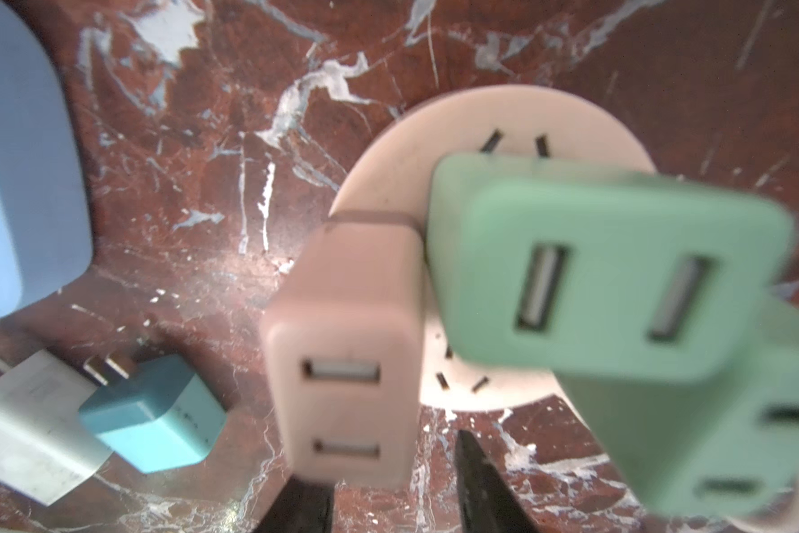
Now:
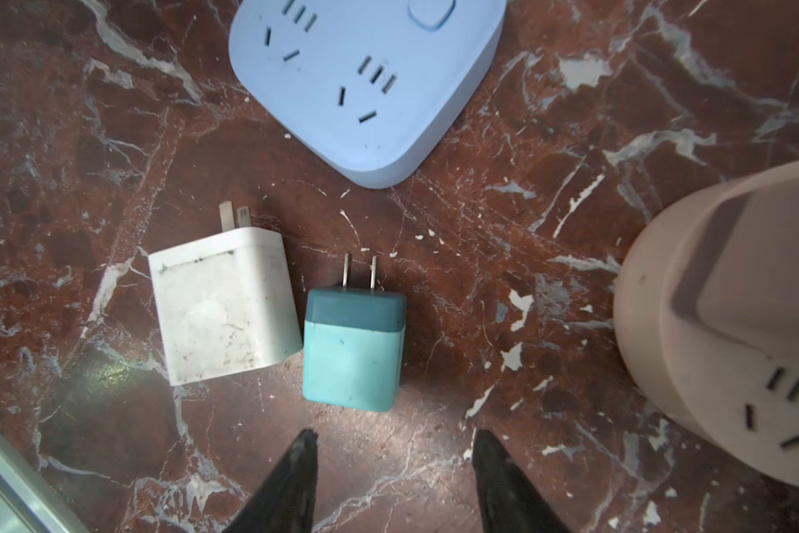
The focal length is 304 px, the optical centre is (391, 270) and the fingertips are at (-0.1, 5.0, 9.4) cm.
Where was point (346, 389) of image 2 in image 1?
[162, 459]
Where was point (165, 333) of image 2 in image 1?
[7, 481]
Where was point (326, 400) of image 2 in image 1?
[159, 467]
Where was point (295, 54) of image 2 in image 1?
out of view
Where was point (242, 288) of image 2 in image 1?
[20, 439]
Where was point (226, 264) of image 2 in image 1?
out of view
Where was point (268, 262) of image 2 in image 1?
[31, 399]
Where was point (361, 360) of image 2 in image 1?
[155, 440]
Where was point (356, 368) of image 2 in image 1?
[157, 445]
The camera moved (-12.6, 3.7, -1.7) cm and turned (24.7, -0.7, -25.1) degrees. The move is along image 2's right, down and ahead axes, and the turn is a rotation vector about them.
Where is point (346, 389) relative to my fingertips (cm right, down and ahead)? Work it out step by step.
In image 1: (162, 459)
Lens distortion: small
Without the rotation = (162, 459) rotated by (-24.7, 0.7, 25.1) degrees = (-30, 520)
Parallax in x = -30 - 346 = -376 px
Pixels from centre = -30 - 391 = -421 px
Depth = (focal length × move right - pixels from centre × move ahead) / parallax = (304 × (-12.6) - (-421) × (-1.7)) / (-376) = (-3830.4 - 715.7) / (-376) = -4546.1 / (-376) = 12.1 cm
Right of the camera ≈ -1.8 cm
Down from the camera ≈ 4.4 cm
Offset = (right, down, depth) - fingertips = (-1.8, 4.4, 12.1) - (-0.1, 5.0, 9.4) = (-1.7, -0.6, 2.7) cm
Between the fingers? no
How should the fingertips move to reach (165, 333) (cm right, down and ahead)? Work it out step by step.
In image 1: (7, 481)
Lens distortion: small
Without the rotation = (7, 481) rotated by (-24.7, 0.7, 25.1) degrees = (-213, 453)
Parallax in x = -213 - 165 = -378 px
Pixels from centre = -213 - 391 = -604 px
Depth = (focal length × move right - pixels from centre × move ahead) / parallax = (304 × (-12.6) - (-604) × (-1.7)) / (-378) = (-3830.4 - 1026.8) / (-378) = -4857.2 / (-378) = 12.8 cm
Right of the camera ≈ -9.5 cm
Down from the camera ≈ 2.5 cm
Offset = (right, down, depth) - fingertips = (-9.5, 2.5, 12.8) - (-0.1, 5.0, 9.4) = (-9.4, -2.5, 3.4) cm
Between the fingers? no
